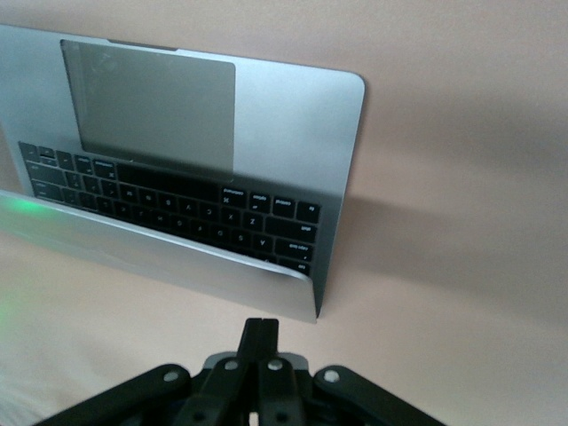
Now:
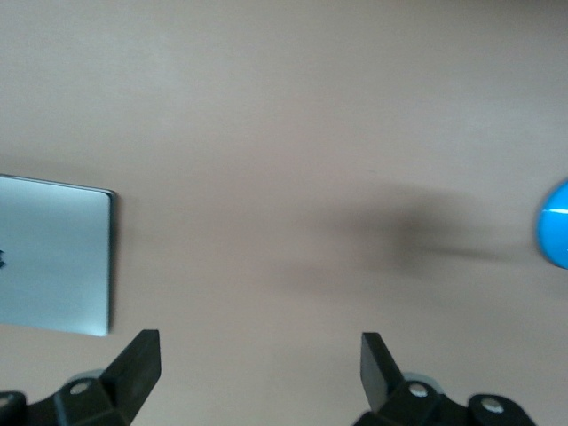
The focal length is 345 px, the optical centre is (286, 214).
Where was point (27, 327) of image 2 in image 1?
[201, 291]
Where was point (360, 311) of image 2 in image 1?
out of view
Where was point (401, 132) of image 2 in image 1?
out of view
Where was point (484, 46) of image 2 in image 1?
out of view
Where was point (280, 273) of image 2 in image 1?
out of view
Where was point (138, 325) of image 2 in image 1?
[363, 312]
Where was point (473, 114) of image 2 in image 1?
out of view
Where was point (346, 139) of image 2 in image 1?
out of view
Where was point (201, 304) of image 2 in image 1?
[489, 298]
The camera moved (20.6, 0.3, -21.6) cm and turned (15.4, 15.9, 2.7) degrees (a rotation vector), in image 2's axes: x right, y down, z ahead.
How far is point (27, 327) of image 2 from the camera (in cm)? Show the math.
In image 1: (201, 291)
Lens distortion: small
Corrected for the turn = (201, 291) rotated by (-15.4, -15.9, -2.7) degrees = (78, 423)
Shift in y = 423 − 327 = 96 px
Pixels from centre = 423 − 214 = 209 px
Depth = (focal length × move down − pixels from centre × move ahead) ÷ shift = (345 × 0.3 − 209 × (-21.6)) ÷ 96 = (103.5 − (-4514.4)) ÷ 96 = 4617.9 ÷ 96 = 48.1 cm
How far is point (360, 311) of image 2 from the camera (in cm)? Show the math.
In image 1: out of view, so can't triangulate
Depth ≈ 49.3 cm
